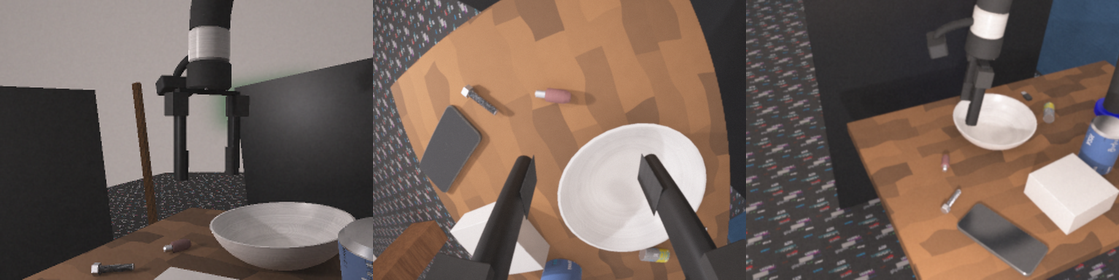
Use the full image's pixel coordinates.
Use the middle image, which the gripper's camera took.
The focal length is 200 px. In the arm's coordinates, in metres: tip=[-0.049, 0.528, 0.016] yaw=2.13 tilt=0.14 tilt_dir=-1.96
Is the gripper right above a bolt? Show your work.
Bolt: pixel (479, 99)
Going straight down, the gripper lands at: (589, 128)
Gap right in the picture ≈ -0.144 m
Gap up in the picture ≈ 0.042 m
Picture right, in the arm's axes = (cos(yaw), sin(yaw)) = (cos(2.13), sin(2.13)) = (-0.531, 0.848)
Picture up, in the arm's axes = (-sin(yaw), cos(yaw)) = (-0.848, -0.531)
Move = gap right * picture right + gap up * picture up = -0.144 * (-0.531, 0.848) + 0.042 * (-0.848, -0.531) = (0.041, -0.144) m
New position = tip + move = (-0.049, 0.528) + (0.041, -0.144) = (-0.008, 0.384) m
Length of the move = sqrt(0.041^2 + (-0.144)^2) = 0.150 m
Lined up (within 0.02 m)? 0.150 >= 0.02, so no
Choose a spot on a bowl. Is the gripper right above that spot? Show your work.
Bowl: pixel (614, 188)
Going straight down, the gripper lands at: (589, 128)
Gap right in the picture ≈ 0.037 m
Gap up in the picture ≈ -0.086 m
Picture right, in the arm's axes = (cos(yaw), sin(yaw)) = (cos(2.13), sin(2.13)) = (-0.531, 0.848)
Picture up, in the arm's axes = (-sin(yaw), cos(yaw)) = (-0.848, -0.531)
Move = gap right * picture right + gap up * picture up = 0.037 * (-0.531, 0.848) + (-0.086) * (-0.848, -0.531) = (0.053, 0.077) m
New position = tip + move = (-0.049, 0.528) + (0.053, 0.077) = (0.004, 0.605) m
Length of the move = sqrt(0.053^2 + 0.077^2) = 0.093 m
Lined up (within 0.02 m)? 0.093 >= 0.02, so no
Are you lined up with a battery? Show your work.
Battery: pixel (654, 255)
Going straight down, the gripper lands at: (589, 128)
Gap right in the picture ≈ 0.118 m
Gap up in the picture ≈ -0.217 m
Picture right, in the arm's axes = (cos(yaw), sin(yaw)) = (cos(2.13), sin(2.13)) = (-0.531, 0.848)
Picture up, in the arm's axes = (-sin(yaw), cos(yaw)) = (-0.848, -0.531)
Move = gap right * picture right + gap up * picture up = 0.118 * (-0.531, 0.848) + (-0.217) * (-0.848, -0.531) = (0.121, 0.215) m
New position = tip + move = (-0.049, 0.528) + (0.121, 0.215) = (0.072, 0.743) m
Length of the move = sqrt(0.121^2 + 0.215^2) = 0.247 m
Lined up (within 0.02 m)? 0.247 >= 0.02, so no
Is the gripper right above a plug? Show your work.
Plug: pixel (553, 95)
Going straight down, the gripper lands at: (589, 128)
Gap right in the picture ≈ -0.041 m
Gap up in the picture ≈ 0.043 m
Picture right, in the arm's axes = (cos(yaw), sin(yaw)) = (cos(2.13), sin(2.13)) = (-0.531, 0.848)
Picture up, in the arm's axes = (-sin(yaw), cos(yaw)) = (-0.848, -0.531)
Move = gap right * picture right + gap up * picture up = -0.041 * (-0.531, 0.848) + 0.043 * (-0.848, -0.531) = (-0.015, -0.058) m
New position = tip + move = (-0.049, 0.528) + (-0.015, -0.058) = (-0.064, 0.470) m
Length of the move = sqrt((-0.015)^2 + (-0.058)^2) = 0.060 m
Lined up (within 0.02 m)? 0.060 >= 0.02, so no
